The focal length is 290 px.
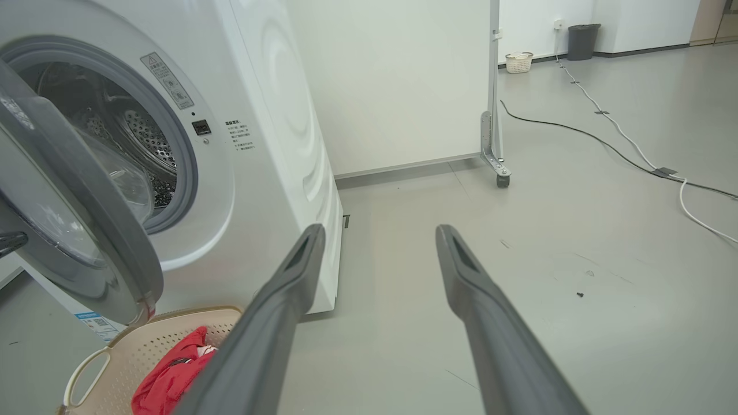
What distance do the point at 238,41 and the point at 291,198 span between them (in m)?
0.245

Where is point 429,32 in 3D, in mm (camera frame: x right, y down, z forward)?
(191, -561, 926)

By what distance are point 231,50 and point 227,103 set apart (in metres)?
0.070

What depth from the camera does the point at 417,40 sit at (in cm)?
93.5

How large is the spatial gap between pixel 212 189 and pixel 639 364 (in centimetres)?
82.0

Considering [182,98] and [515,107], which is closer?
[182,98]

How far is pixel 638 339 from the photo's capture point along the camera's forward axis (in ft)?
1.598

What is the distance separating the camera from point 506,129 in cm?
149.0

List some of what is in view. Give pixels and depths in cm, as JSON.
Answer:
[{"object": "wheeled panel", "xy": [404, 75], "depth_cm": 98.6}]

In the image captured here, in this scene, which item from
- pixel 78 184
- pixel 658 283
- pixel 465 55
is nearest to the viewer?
pixel 78 184

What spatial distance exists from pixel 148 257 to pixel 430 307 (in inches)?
21.49

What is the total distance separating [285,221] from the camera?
51.8 centimetres

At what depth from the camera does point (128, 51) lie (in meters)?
0.386

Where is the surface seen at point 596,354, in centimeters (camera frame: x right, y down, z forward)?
(41.8, 27.0, 48.0)

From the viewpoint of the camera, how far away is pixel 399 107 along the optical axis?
1.038 meters

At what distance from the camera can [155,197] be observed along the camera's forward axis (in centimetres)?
53.2

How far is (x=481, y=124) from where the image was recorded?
1085 mm

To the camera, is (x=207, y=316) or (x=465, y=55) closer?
(x=207, y=316)
